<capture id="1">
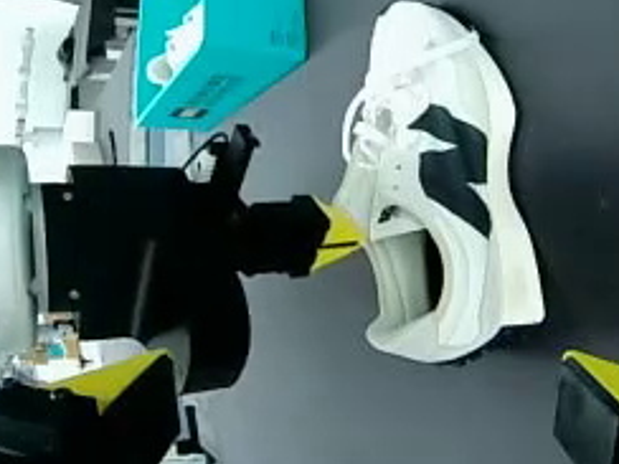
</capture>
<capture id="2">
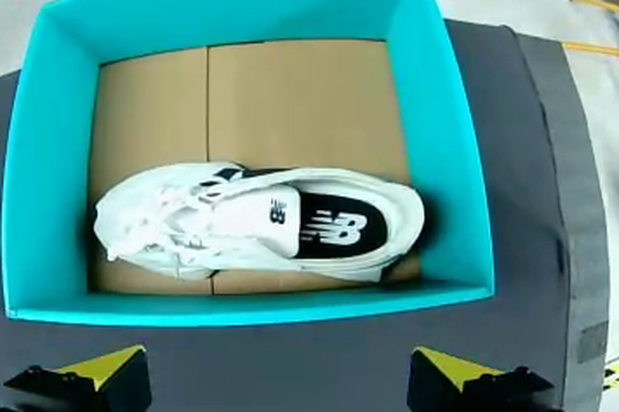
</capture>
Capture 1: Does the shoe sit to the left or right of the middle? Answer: right
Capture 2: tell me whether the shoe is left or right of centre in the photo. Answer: left
